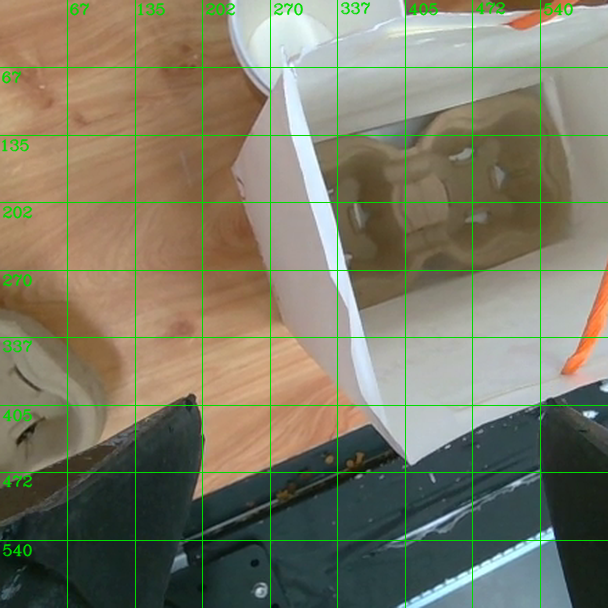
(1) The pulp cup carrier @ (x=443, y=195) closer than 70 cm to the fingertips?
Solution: Yep
